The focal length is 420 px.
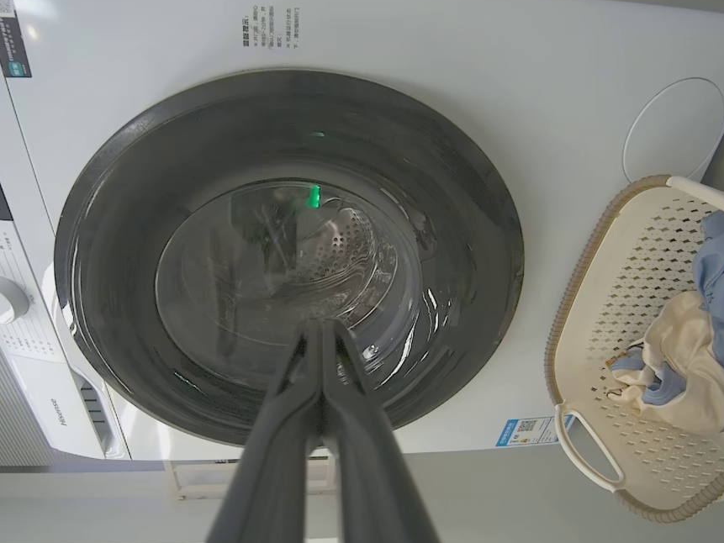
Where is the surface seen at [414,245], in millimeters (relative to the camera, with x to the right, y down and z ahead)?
(54, -27, 441)

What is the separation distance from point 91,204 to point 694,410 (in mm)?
588

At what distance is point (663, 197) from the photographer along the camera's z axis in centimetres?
43.7

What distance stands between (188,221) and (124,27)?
17.1 centimetres

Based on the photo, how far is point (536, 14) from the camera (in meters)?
0.35

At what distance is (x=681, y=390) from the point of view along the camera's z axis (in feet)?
1.40

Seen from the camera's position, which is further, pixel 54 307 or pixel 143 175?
pixel 54 307

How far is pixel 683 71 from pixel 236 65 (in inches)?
15.61

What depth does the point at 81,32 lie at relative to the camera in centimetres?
29.8

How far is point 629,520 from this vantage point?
618mm

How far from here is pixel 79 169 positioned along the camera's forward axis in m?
0.35

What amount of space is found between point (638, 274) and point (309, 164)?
0.38 meters

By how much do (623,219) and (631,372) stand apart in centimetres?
16.8

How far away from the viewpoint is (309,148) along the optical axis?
1.142 ft

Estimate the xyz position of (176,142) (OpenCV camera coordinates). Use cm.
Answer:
(-14.7, -10.3, 31.5)

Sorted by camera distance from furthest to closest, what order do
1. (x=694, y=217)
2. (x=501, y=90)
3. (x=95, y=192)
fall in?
(x=694, y=217) → (x=501, y=90) → (x=95, y=192)

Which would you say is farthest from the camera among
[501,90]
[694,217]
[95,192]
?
[694,217]

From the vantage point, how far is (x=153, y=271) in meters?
0.41

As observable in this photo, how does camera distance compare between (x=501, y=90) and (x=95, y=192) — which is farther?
(x=501, y=90)

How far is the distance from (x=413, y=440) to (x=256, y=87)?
53.8 cm

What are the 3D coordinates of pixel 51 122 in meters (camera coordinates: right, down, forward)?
(-0.270, -0.131, 0.329)

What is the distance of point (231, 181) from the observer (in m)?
0.37

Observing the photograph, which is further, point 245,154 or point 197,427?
point 197,427
